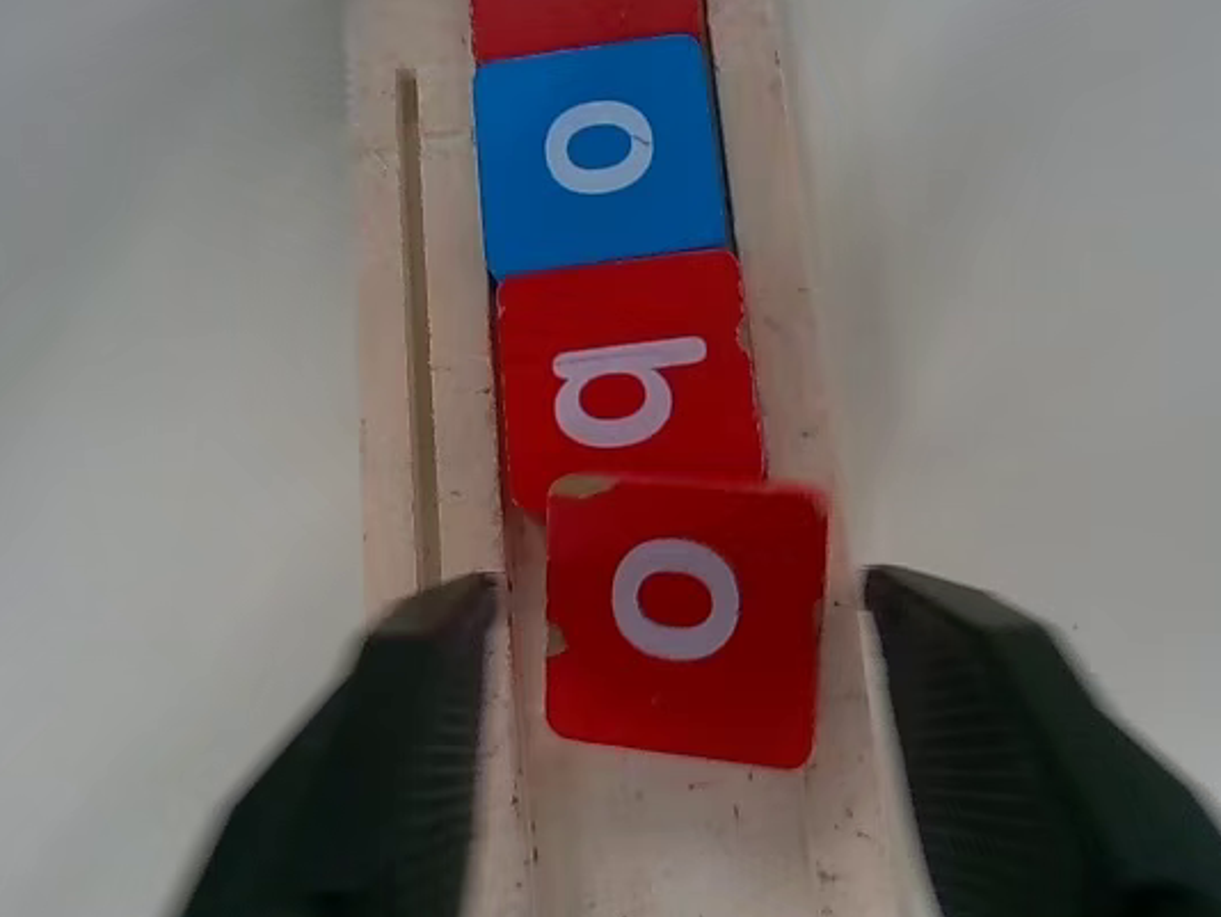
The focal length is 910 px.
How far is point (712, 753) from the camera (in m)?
0.097
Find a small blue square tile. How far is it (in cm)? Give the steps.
Pixel: (597, 138)
Endpoints: (481, 172), (716, 138)
Span in the image = √((716 - 481)² + (172 - 138)²) = 237 px
Real span ≈ 3.0 cm
Distance = focal length × real span / span in the image = 910 × 3.0 / 237 = 11.5 cm
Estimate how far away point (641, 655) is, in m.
0.099
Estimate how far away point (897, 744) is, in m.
0.109
